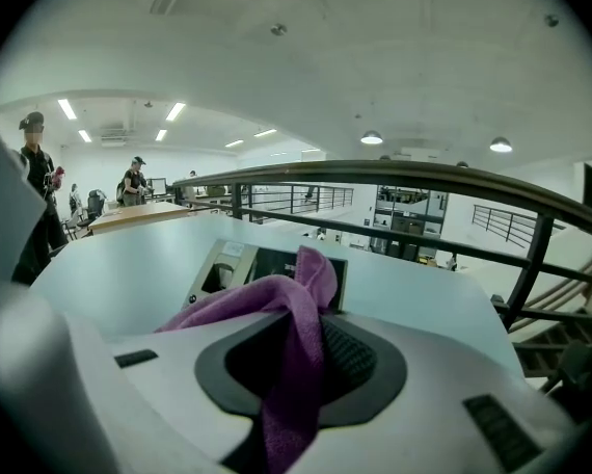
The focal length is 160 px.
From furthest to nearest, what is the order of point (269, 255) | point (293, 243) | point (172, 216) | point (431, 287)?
point (172, 216), point (293, 243), point (431, 287), point (269, 255)

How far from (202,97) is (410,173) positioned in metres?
2.84

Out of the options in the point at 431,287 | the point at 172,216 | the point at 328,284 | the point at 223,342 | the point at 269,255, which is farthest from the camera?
the point at 172,216

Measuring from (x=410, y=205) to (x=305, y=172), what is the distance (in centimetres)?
828.1

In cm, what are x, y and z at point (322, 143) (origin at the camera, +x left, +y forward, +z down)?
(-85.1, 456.4, -301.8)

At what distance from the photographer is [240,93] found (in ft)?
6.46

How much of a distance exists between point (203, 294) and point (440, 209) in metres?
9.03

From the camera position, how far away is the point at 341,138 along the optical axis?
4905 millimetres

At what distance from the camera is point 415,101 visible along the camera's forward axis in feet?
8.25

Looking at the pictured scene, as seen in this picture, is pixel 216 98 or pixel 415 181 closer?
pixel 415 181

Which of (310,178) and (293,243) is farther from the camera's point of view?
(310,178)

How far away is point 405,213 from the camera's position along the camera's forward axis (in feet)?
22.22

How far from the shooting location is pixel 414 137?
13.393 ft

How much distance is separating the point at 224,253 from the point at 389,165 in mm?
493

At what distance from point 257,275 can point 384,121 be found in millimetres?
5740

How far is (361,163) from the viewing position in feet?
1.49

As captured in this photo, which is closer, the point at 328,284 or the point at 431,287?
the point at 328,284

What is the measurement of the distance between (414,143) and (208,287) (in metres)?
7.18

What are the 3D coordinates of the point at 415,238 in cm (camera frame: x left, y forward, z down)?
(-39.0, 43.5, 0.9)

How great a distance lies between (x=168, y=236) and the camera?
0.50 m

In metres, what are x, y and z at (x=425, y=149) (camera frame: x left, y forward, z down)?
(-4.880, 4.350, -3.270)

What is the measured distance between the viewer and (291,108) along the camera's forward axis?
2.89m

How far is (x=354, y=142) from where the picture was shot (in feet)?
17.33
